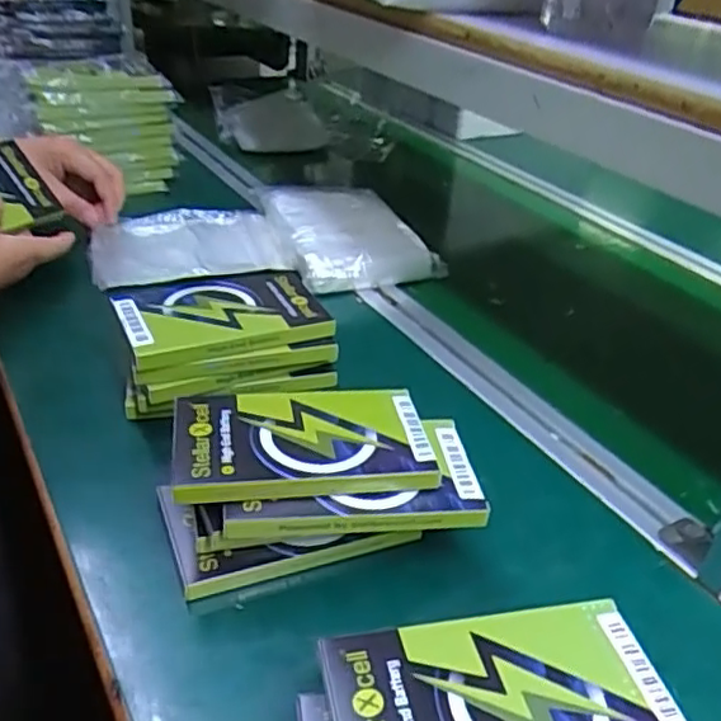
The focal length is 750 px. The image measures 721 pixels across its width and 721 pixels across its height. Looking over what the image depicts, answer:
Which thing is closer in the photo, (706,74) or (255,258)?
(706,74)

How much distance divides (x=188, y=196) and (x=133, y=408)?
1.328ft

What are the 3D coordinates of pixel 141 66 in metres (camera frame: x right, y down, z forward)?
(-0.232, -0.311, 0.794)

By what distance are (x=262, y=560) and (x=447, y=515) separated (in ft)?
0.329

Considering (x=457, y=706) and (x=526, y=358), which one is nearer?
(x=457, y=706)

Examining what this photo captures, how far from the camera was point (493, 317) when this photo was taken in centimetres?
66.2

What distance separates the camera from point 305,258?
651mm

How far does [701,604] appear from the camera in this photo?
1.334 ft

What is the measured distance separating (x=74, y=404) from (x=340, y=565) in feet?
0.759

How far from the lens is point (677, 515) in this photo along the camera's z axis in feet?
1.506

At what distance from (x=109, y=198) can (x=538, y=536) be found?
1.567 feet

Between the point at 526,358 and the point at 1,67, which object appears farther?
the point at 1,67

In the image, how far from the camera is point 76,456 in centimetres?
47.5

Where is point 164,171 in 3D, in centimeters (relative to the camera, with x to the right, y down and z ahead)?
(-21.4, -20.6, 81.8)

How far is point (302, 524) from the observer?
37.1 cm

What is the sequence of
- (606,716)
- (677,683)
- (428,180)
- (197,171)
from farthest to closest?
(428,180) → (197,171) → (677,683) → (606,716)

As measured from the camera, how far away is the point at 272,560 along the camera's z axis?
1.299ft

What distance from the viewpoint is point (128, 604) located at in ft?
1.304

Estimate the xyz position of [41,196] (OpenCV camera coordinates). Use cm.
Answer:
(-27.0, -13.9, 63.5)

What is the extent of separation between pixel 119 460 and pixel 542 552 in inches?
10.41

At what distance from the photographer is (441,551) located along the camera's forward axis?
0.425m

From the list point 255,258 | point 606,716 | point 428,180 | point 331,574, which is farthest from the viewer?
point 428,180

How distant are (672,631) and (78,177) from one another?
572mm
